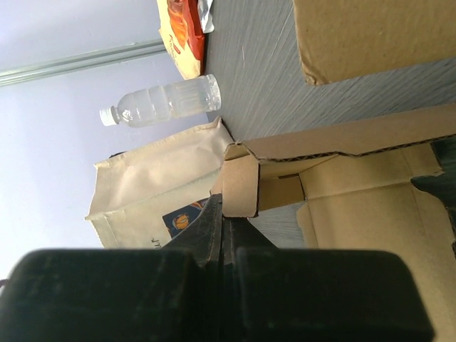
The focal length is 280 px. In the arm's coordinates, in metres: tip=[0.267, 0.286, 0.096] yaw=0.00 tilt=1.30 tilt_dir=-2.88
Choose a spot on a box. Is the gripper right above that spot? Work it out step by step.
Box: at (353, 171)
Going straight down, the gripper lands at: (359, 168)
Gap right in the picture ~ -0.001 m
Gap up in the picture ~ -0.006 m
Picture right, in the arm's axes = (cos(yaw), sin(yaw)) = (cos(0.00), sin(0.00)) = (1.000, 0.000)
Picture up, in the arm's axes = (-sin(yaw), cos(yaw)) = (0.000, 1.000)
Move = gap right * picture right + gap up * picture up = -0.001 * (1.000, 0.000) + (-0.006) * (0.000, 1.000) = (-0.001, -0.006) m
Target = tip + move = (0.267, 0.286) + (-0.001, -0.006) = (0.266, 0.280) m
Distance to move = sqrt((-0.001)**2 + (-0.006)**2) = 0.006 m
Lined up (within 0.02 m)? 0.006 < 0.02, so yes
